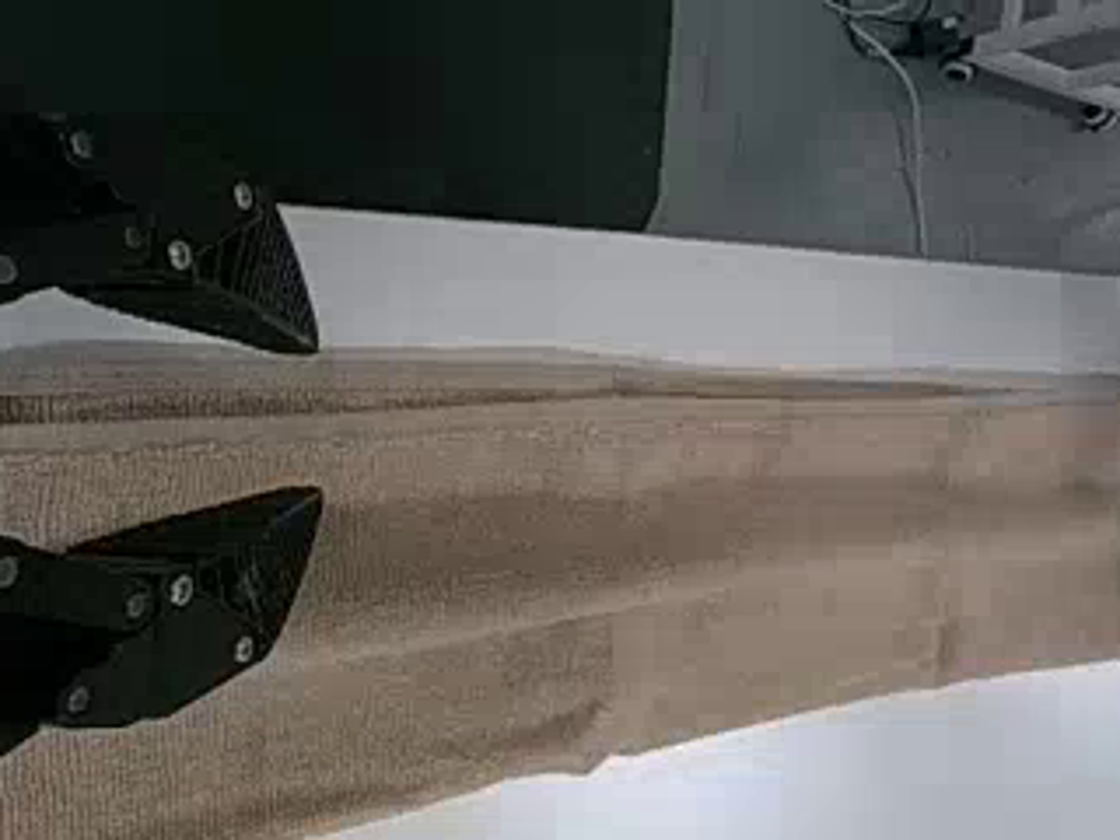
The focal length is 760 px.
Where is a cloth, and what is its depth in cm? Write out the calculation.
Pixel: (649, 554)
Edge pixels: (561, 358), (561, 771)
Span in pixels = 771 - 358 = 413 px
Real span ≈ 15.6 cm
Depth = focal length * real span / span in pixels = 760 * 15.6 / 413 = 28.7 cm
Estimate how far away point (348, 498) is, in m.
0.244
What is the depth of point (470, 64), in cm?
63.7
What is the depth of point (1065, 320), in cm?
39.6
